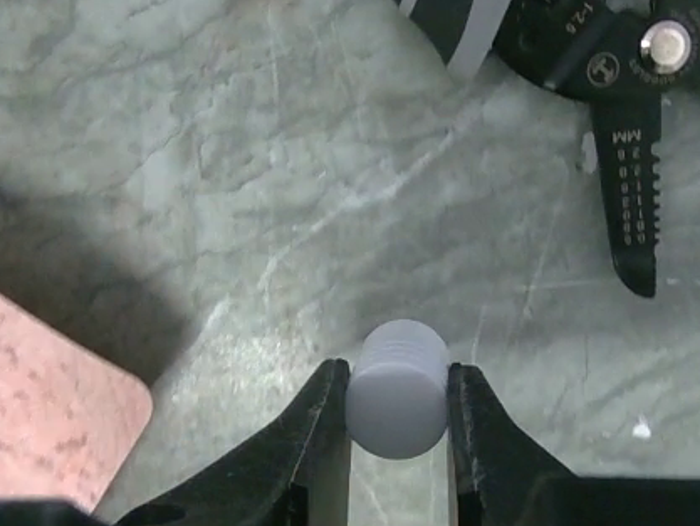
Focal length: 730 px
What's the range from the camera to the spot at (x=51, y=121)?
approximately 15.4 cm
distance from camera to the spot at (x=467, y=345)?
approximately 16.2 cm
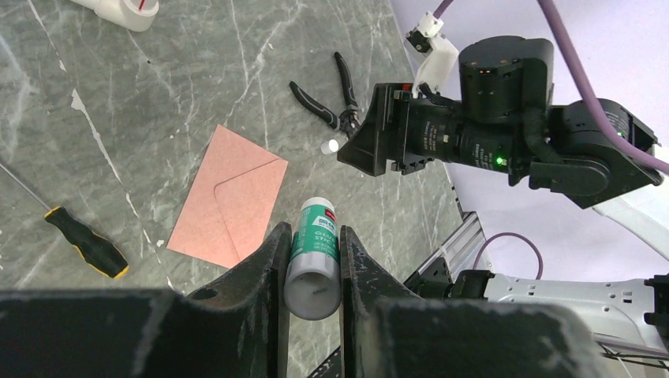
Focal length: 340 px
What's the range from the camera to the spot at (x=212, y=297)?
approximately 7.2 cm
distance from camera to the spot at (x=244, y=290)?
approximately 7.9 cm
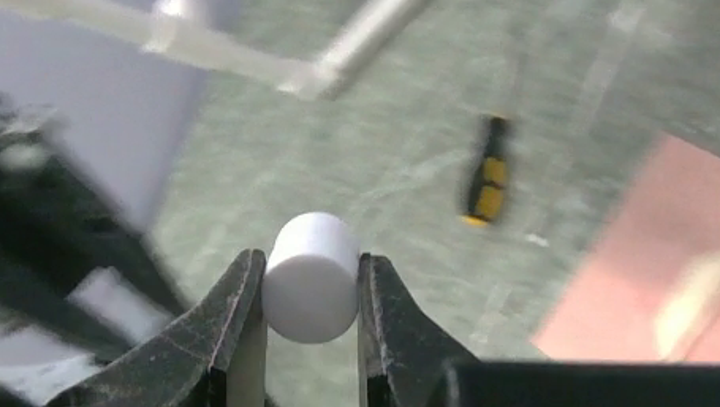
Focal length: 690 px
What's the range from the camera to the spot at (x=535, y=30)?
approximately 52.2 cm
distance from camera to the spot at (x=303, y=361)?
approximately 64.3 cm
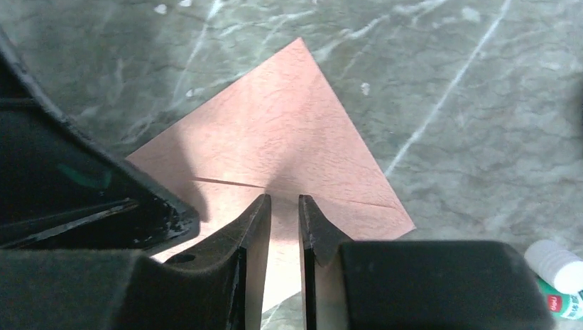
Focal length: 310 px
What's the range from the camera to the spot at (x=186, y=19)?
approximately 12.9 cm
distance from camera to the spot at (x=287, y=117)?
approximately 14.1 cm
